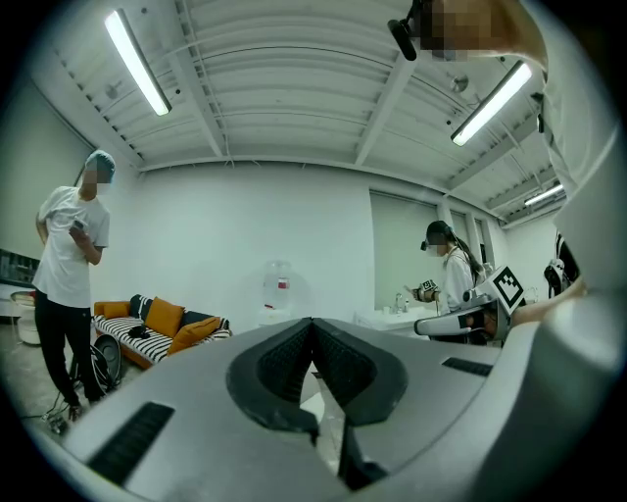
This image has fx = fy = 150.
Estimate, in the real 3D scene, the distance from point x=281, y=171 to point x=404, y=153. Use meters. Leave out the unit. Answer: 1.76
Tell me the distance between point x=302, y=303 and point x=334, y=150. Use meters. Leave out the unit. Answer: 2.04
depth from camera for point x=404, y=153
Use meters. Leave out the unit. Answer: 1.66
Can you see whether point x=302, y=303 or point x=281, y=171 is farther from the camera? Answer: point x=281, y=171
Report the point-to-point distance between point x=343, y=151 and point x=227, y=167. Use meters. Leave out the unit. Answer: 1.71
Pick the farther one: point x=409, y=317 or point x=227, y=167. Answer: point x=227, y=167
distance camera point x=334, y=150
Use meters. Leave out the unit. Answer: 1.82
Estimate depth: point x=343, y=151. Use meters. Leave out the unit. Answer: 1.83
